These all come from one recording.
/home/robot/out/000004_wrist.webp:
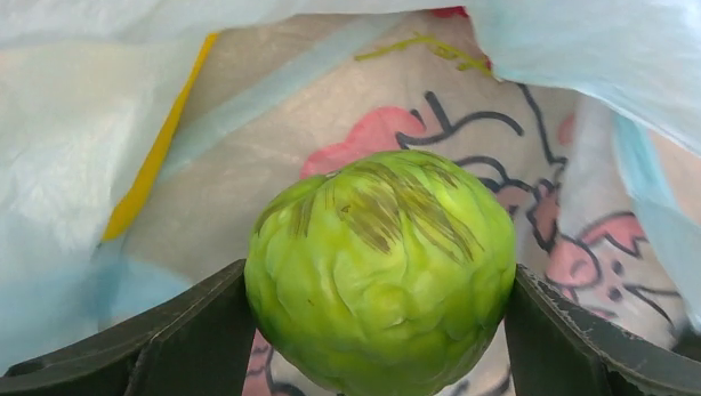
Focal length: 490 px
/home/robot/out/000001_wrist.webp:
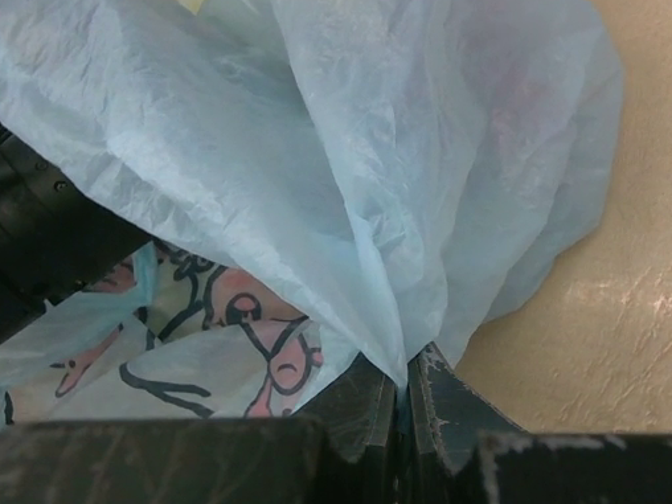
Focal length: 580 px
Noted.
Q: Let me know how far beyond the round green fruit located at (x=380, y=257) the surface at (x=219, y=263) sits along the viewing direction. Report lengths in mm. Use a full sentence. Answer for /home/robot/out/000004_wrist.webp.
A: The difference in camera distance, the surface at (x=219, y=263) minus the round green fruit located at (x=380, y=257), is 114 mm.
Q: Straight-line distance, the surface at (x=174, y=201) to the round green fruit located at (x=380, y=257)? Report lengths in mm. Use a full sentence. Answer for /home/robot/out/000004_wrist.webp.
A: Taking depth into account, the surface at (x=174, y=201) and the round green fruit located at (x=380, y=257) are 137 mm apart.
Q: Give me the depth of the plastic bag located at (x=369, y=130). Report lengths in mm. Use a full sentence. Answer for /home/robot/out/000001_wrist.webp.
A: The distance from the camera to the plastic bag located at (x=369, y=130) is 133 mm.
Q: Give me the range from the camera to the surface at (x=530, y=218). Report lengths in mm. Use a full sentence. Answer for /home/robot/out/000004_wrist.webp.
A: The photo places the surface at (x=530, y=218) at a depth of 237 mm.
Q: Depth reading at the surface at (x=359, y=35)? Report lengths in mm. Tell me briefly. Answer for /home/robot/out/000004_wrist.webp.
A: The depth of the surface at (x=359, y=35) is 225 mm.
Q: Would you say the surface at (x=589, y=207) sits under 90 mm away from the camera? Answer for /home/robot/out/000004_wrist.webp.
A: No.
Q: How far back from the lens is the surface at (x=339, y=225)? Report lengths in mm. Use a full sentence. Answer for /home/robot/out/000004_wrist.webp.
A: The surface at (x=339, y=225) appears at a camera distance of 112 mm.
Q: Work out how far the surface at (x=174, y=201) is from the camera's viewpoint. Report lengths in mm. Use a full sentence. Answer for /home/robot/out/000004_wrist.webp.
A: In camera coordinates, the surface at (x=174, y=201) has a depth of 217 mm.
